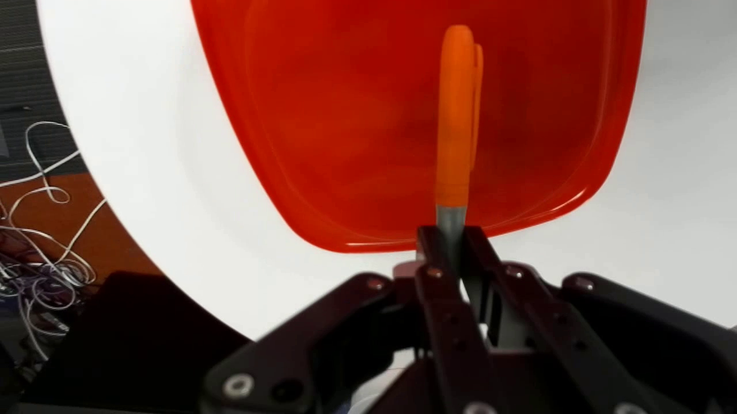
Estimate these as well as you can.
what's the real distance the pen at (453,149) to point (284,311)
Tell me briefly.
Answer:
~288 mm
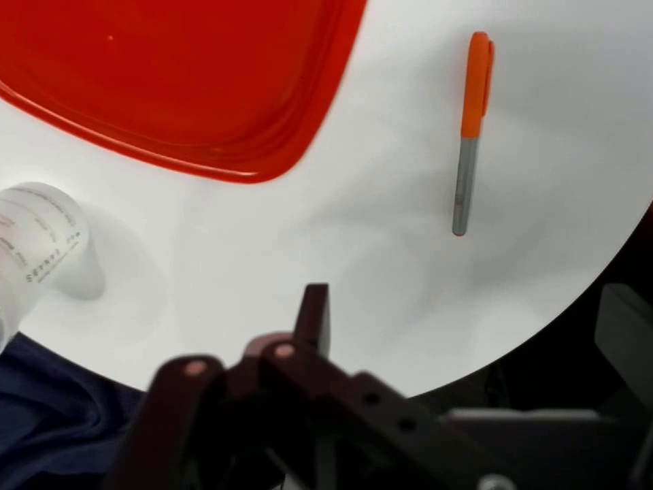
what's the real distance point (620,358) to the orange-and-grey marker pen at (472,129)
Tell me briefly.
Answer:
~217 mm
